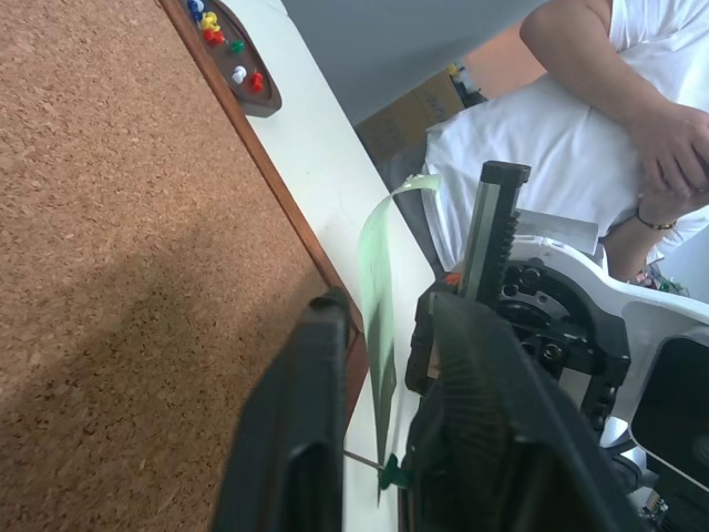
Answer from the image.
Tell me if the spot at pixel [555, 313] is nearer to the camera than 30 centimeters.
Yes.

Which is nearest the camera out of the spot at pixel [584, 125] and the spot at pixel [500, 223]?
The nearer one is the spot at pixel [500, 223].

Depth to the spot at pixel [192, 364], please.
The depth is 14.4 centimeters.

